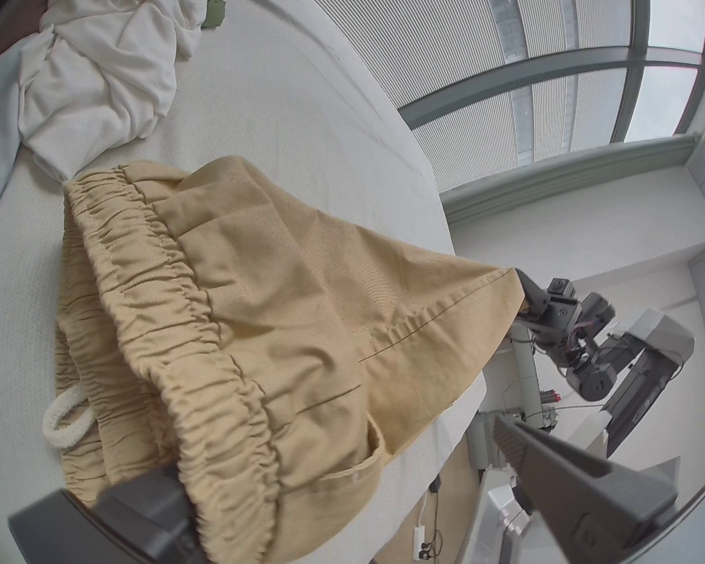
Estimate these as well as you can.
### depth of pixel (534, 237) relative to pixel (440, 217), how much more
Give it in metres. Number only.
0.64

### distance from camera to pixel (454, 169)? Give it in metres. Number only.
1.54

### Pixel (473, 161) and pixel (462, 458): which of them is farther from the lens?
pixel (462, 458)

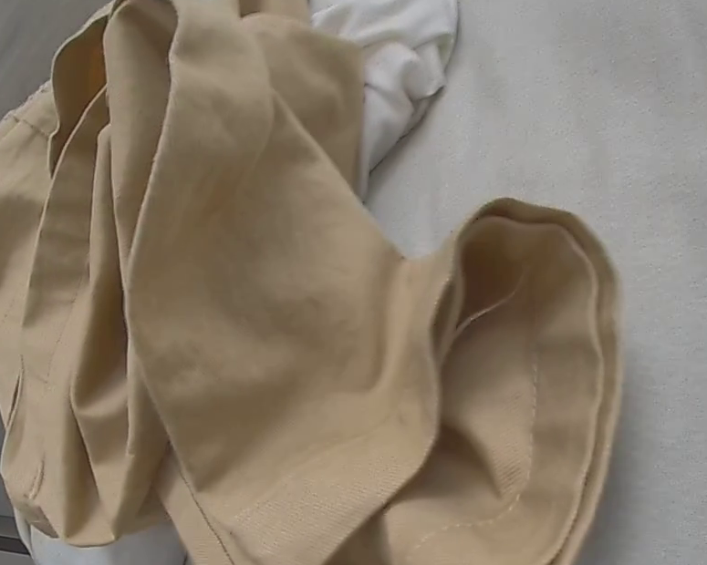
### distance from camera to pixel (67, 171)? Give it in metres. Number only.
0.16

### Pixel (1, 502) and pixel (607, 151): which of them is farther from the lens?
pixel (1, 502)

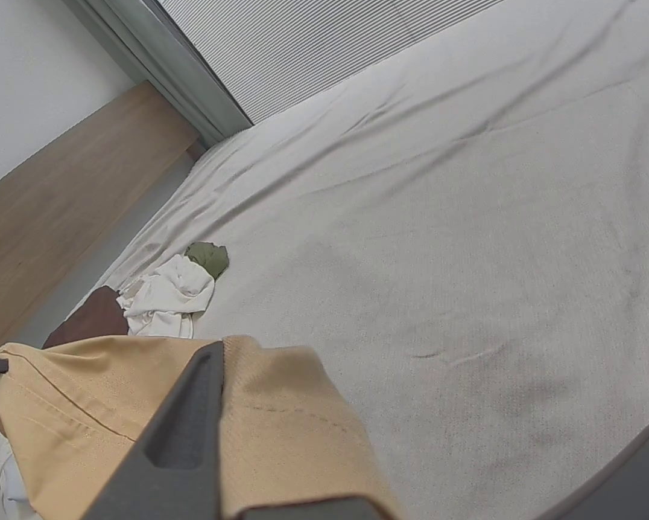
### distance from camera to pixel (65, 250)? Give it in metres. Number only.
0.80

### Pixel (319, 276) and pixel (95, 7): which of them is farther from the lens?
pixel (95, 7)

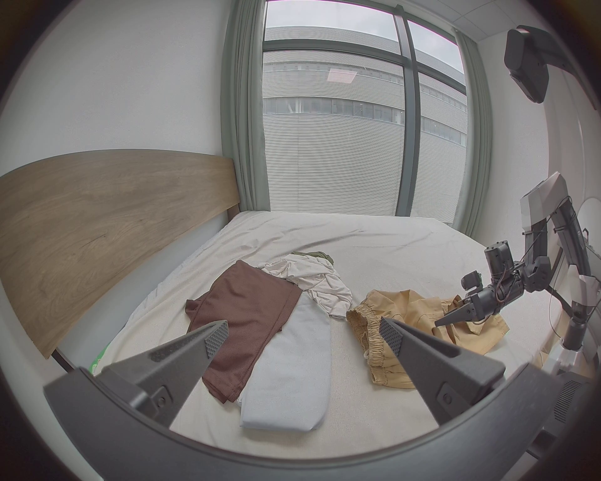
### distance from camera to pixel (272, 132)? Give it in metres. Number only.
1.27

### Pixel (400, 222) and pixel (374, 213): which of them is farther from the lens?
pixel (374, 213)

